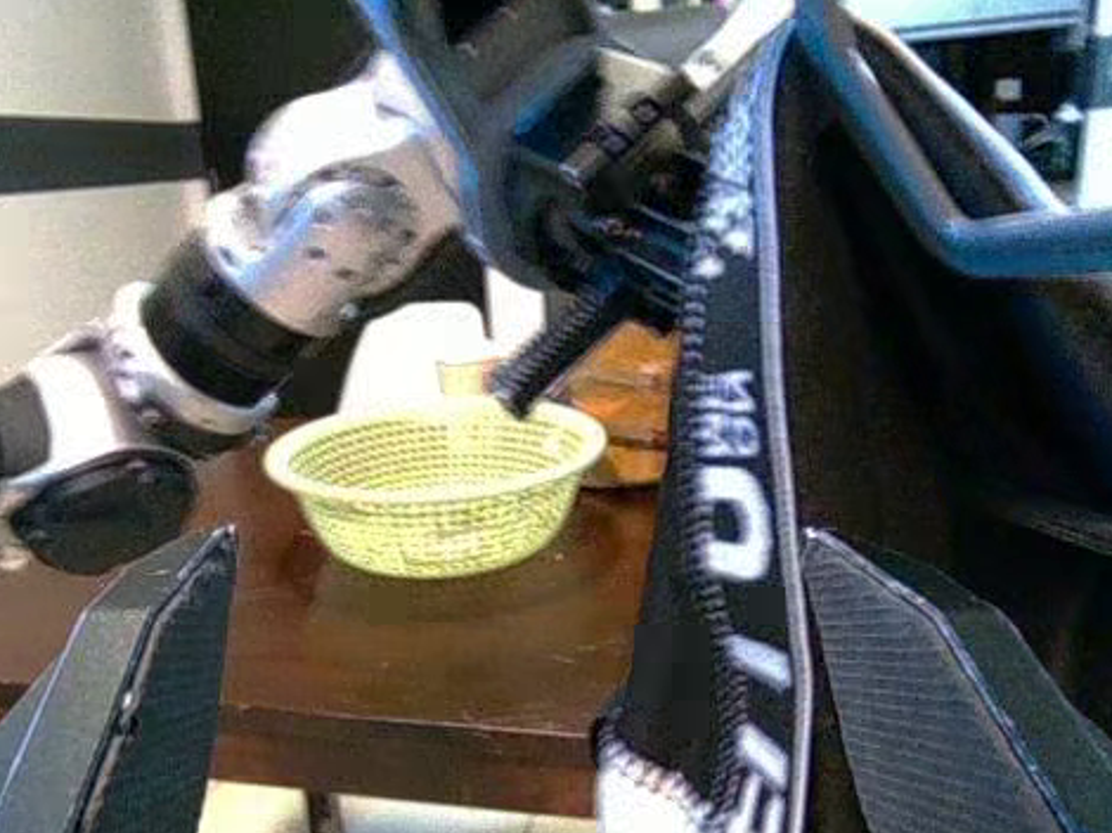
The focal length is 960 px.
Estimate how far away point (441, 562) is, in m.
0.805
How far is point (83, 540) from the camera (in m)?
0.334
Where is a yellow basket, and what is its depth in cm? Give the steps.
Pixel: (500, 488)
Opposite edges: (303, 510), (586, 469)
Span in the image = √((586 − 303)² + (510 − 469)²) = 286 px
Physical span ≈ 24.4 cm
Distance = focal length × physical span / span in the image = 960 × 24.4 / 286 = 81.9 cm
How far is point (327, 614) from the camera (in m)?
0.802
